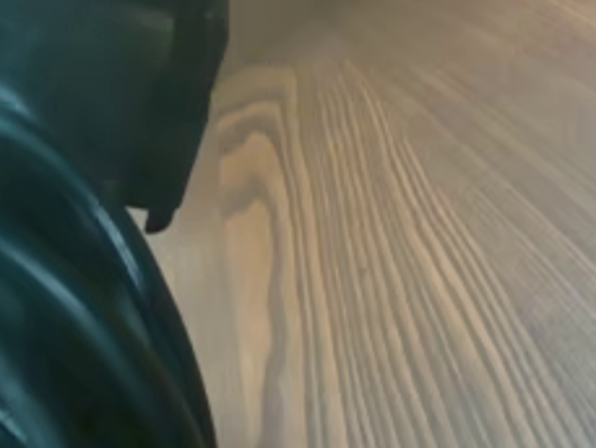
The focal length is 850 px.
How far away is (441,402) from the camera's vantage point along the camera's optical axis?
1.247 ft

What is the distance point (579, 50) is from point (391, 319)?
0.665 feet

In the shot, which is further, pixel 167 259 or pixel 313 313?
pixel 167 259

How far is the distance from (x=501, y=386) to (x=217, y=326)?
0.762 ft

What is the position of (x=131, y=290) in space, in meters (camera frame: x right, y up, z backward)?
(-0.018, -0.007, -0.089)

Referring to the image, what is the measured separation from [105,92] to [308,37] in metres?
0.746

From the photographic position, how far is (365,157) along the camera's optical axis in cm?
59.1

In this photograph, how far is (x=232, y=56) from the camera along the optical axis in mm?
927

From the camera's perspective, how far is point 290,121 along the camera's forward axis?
2.395 ft

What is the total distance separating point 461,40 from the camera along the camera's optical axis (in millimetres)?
626

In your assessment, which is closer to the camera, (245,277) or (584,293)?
(584,293)

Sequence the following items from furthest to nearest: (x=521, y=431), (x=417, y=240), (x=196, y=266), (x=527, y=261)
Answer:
(x=196, y=266) > (x=417, y=240) > (x=527, y=261) > (x=521, y=431)

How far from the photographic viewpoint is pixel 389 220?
0.515m

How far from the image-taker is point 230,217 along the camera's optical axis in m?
0.671

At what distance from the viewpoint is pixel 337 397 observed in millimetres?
426

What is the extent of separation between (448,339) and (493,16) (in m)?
0.301

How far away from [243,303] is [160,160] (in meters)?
0.392

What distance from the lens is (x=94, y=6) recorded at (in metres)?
0.136

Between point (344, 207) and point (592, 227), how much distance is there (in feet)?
0.625

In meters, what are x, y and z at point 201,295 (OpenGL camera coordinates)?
(-0.070, -0.051, -0.602)

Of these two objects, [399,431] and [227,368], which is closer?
[399,431]

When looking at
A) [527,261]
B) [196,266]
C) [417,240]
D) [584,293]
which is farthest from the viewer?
[196,266]

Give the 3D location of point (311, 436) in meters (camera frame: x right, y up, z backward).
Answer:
(0.005, -0.102, -0.417)
